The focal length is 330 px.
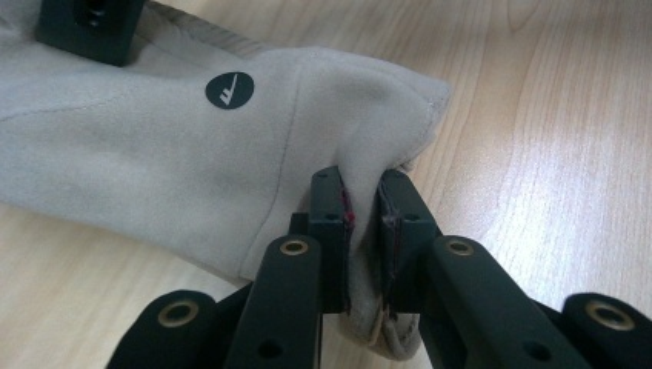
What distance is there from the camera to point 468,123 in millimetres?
152

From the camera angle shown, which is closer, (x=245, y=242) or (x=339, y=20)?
(x=245, y=242)

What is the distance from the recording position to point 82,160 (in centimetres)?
11.7

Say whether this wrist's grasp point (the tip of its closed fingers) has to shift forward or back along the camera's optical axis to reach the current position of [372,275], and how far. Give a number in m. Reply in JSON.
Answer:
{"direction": "back", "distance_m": 0.023}

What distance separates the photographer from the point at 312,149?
0.12m

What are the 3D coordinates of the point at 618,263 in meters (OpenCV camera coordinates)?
(0.107, 0.029, 0.122)

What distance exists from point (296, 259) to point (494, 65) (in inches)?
5.85

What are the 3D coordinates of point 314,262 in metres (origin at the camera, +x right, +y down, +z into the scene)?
(-0.002, 0.015, 0.066)

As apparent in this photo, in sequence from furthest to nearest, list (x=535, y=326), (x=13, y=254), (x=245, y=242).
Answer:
1. (x=13, y=254)
2. (x=245, y=242)
3. (x=535, y=326)

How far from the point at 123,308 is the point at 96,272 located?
0.02m

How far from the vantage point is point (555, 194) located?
134mm

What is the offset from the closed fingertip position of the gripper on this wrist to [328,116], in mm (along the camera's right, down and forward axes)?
(-9, -32, 6)

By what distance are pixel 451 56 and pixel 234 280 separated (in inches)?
5.74

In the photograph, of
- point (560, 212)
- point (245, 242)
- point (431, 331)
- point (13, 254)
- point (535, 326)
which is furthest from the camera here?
point (13, 254)

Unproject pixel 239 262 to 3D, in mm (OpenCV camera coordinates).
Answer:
(-27, 24, 104)

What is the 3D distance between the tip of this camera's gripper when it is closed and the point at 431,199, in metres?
0.04

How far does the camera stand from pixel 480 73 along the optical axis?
0.16m

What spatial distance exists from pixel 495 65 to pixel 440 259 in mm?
133

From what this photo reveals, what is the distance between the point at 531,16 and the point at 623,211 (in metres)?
0.11

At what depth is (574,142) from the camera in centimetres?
14.2

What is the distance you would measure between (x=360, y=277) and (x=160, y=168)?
79mm

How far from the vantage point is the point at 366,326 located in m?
0.09

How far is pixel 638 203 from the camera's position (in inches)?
5.07

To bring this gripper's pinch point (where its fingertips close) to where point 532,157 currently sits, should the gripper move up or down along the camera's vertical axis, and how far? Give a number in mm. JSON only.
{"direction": "up", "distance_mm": 19}

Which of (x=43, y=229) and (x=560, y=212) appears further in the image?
(x=43, y=229)

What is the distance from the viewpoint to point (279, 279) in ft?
0.20
